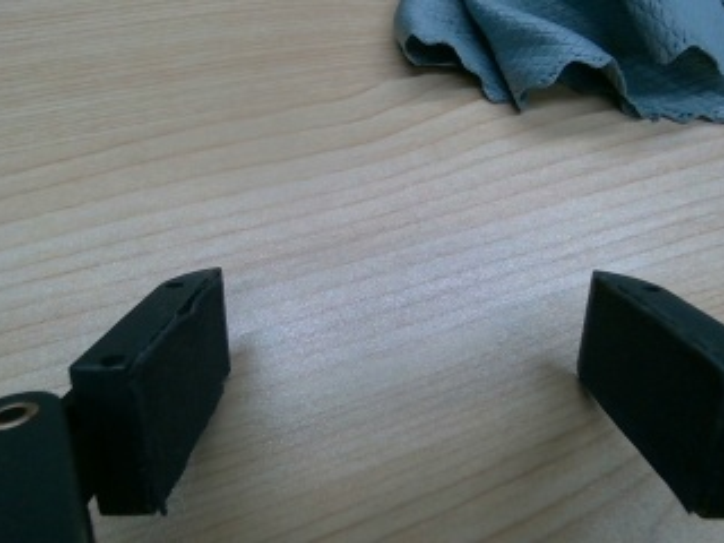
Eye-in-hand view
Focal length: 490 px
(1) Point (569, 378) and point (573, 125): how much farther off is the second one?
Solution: Approximately 3.7 cm
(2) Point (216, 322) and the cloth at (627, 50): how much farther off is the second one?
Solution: Approximately 6.0 cm
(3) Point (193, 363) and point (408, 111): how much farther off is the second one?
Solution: Approximately 6.8 cm
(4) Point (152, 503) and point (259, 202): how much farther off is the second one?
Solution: Approximately 6.0 cm
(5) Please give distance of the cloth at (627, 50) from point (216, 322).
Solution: Approximately 13.9 cm
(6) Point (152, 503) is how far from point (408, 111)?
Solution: Approximately 11.7 cm
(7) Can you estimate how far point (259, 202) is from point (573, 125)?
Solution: Approximately 9.2 cm
